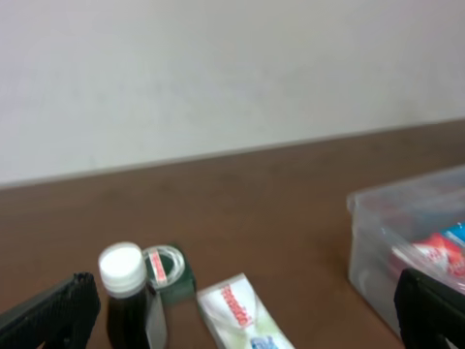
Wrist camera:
Required end-effector translation to the bottle (cm)?
=> Should be 7.2 cm to the left, 11.5 cm down and 8.2 cm forward.
